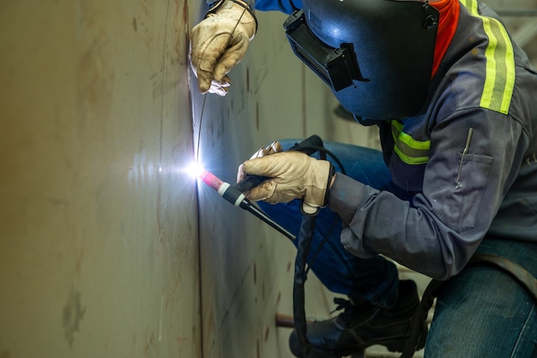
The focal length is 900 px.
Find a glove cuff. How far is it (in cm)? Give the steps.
Location: (328, 185)
Edges: (324, 206), (331, 163)
Apparent size = √((331 − 324)² + (206 − 163)²) = 44 px
Real size ≈ 8.8 cm
Depth = focal length × real size / apparent size = 900 × 8.8 / 44 = 180.0 cm
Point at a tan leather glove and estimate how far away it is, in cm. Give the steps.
Location: (290, 179)
Edges: (239, 170), (328, 183)
Apparent size = √((328 − 239)² + (183 − 170)²) = 90 px
Real size ≈ 17.8 cm
Depth = focal length × real size / apparent size = 900 × 17.8 / 90 = 178.0 cm
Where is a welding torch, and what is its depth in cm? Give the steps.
Location: (253, 182)
Edges: (226, 199), (322, 145)
Apparent size = √((322 − 226)² + (199 − 145)²) = 110 px
Real size ≈ 21.0 cm
Depth = focal length × real size / apparent size = 900 × 21.0 / 110 = 171.8 cm
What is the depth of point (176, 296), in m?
1.64
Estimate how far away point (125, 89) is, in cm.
142.5
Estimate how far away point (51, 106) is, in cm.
123.1
